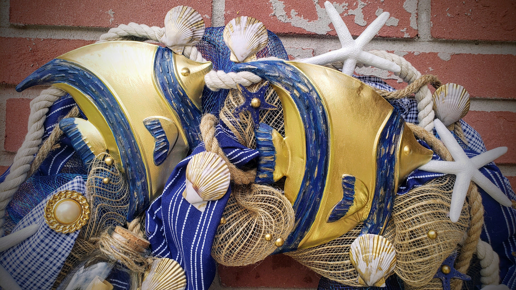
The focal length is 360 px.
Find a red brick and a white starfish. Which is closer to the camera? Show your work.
Red brick: at (16, 123), depth ≈ 43.3 cm
White starfish: at (465, 171), depth ≈ 30.1 cm
Depths: 30.1 < 43.3
Closer to the camera: white starfish
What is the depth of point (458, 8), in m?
0.43
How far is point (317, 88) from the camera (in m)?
0.28
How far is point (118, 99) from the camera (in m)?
0.30
